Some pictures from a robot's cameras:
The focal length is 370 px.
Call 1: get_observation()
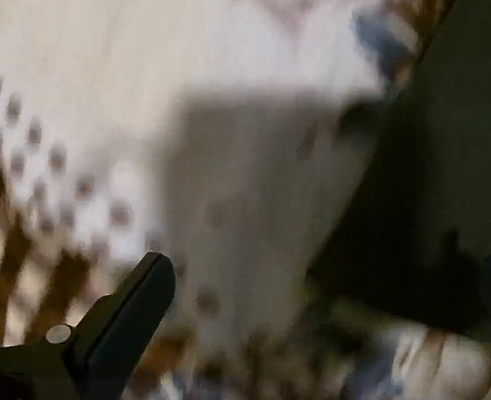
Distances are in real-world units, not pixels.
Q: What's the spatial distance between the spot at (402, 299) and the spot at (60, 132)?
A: 0.182 metres
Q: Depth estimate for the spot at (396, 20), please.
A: 0.166 metres
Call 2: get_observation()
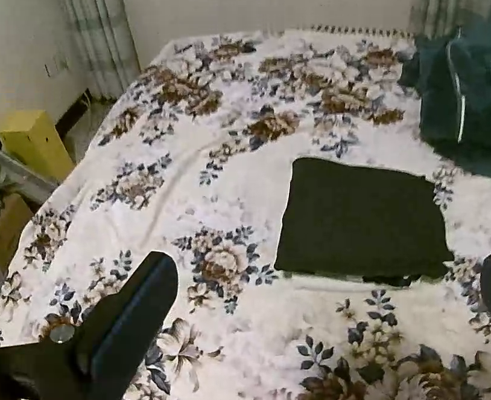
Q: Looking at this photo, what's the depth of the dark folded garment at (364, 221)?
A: 0.677 metres
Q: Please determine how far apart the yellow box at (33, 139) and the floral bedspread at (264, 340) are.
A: 1.396 metres
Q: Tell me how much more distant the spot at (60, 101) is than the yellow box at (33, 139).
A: 0.459 metres
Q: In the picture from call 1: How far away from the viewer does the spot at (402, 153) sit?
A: 0.166 metres
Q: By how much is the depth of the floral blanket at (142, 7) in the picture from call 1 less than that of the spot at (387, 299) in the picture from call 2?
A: 0.505 metres
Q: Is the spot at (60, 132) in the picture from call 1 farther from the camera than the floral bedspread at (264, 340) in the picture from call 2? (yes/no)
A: No
